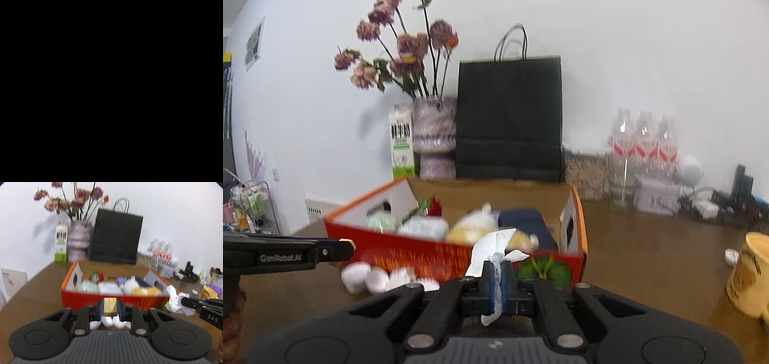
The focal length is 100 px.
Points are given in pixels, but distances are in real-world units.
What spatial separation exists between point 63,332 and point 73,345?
0.045 ft

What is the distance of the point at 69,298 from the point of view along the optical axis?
0.681 ft

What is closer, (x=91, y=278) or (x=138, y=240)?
(x=91, y=278)

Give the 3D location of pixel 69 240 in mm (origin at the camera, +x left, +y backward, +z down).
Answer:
(230, -523, -197)

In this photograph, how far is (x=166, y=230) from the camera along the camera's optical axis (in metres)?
0.637

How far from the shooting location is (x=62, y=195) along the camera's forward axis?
0.488 meters

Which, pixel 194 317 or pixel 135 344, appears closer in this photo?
pixel 135 344

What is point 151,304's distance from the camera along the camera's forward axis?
0.248 m

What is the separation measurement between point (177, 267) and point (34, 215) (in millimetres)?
1218

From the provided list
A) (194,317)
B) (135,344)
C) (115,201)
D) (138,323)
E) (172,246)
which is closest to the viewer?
(135,344)

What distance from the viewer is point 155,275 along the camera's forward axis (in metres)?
0.415

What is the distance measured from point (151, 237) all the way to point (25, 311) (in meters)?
0.775

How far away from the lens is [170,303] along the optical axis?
0.198 metres

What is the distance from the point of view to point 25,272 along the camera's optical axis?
2.209ft

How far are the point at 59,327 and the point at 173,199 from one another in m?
0.933

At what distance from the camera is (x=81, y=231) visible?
50.0 centimetres

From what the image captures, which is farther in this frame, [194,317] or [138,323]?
[194,317]

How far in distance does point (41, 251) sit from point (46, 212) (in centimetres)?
28.7

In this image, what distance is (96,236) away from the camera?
529 mm

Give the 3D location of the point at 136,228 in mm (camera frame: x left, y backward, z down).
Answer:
(-142, -516, -260)

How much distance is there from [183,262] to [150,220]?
0.471 m

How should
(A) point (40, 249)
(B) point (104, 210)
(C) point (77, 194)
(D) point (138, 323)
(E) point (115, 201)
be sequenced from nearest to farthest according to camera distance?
1. (D) point (138, 323)
2. (C) point (77, 194)
3. (B) point (104, 210)
4. (E) point (115, 201)
5. (A) point (40, 249)

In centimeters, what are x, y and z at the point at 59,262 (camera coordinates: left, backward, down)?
(30.2, -55.3, -7.8)
